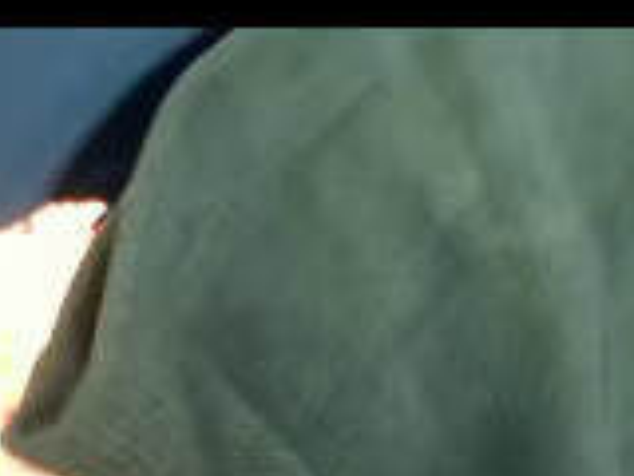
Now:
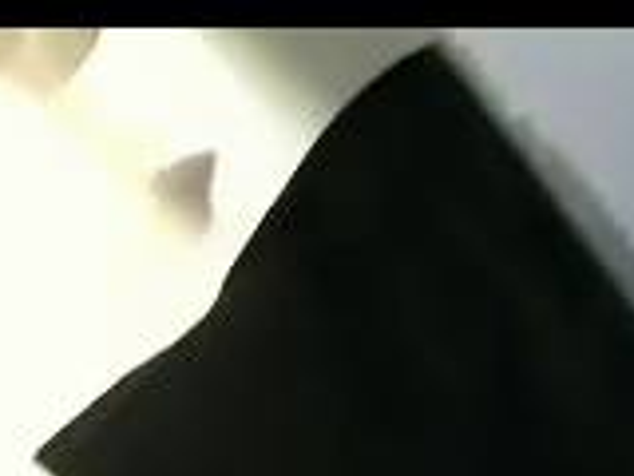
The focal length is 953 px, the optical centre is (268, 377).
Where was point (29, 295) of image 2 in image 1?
out of view
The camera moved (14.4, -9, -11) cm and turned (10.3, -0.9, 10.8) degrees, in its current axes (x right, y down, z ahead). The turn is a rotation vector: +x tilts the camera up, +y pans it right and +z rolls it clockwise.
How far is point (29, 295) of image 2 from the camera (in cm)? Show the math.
In image 1: out of view, so can't triangulate
Estimated depth ~ 29.1 cm
